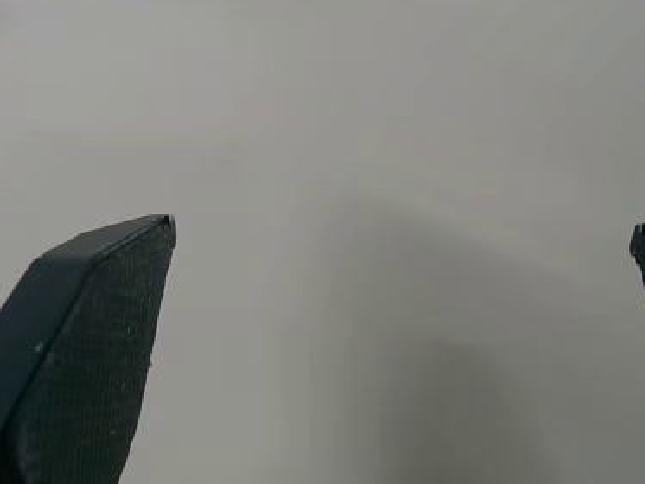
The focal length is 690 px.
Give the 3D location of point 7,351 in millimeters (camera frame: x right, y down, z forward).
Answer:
(-29, 10, 64)

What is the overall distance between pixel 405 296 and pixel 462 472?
0.037m

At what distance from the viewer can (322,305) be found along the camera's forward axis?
138 millimetres

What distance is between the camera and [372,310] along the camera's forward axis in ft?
0.446

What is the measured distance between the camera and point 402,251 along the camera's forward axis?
145mm

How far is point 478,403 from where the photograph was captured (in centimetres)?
11.8

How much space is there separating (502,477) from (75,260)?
0.073 meters

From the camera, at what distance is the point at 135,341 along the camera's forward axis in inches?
3.41

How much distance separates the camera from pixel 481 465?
11.1 centimetres

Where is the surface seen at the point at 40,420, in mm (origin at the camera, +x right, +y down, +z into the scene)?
(-25, 16, 63)

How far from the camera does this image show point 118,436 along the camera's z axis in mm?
80

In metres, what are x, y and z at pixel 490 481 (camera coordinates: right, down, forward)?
(0.026, 0.038, 0.109)

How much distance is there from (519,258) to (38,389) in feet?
0.321

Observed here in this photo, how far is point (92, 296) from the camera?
74 millimetres

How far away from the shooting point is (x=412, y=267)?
0.142m

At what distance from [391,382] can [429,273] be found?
0.026 m
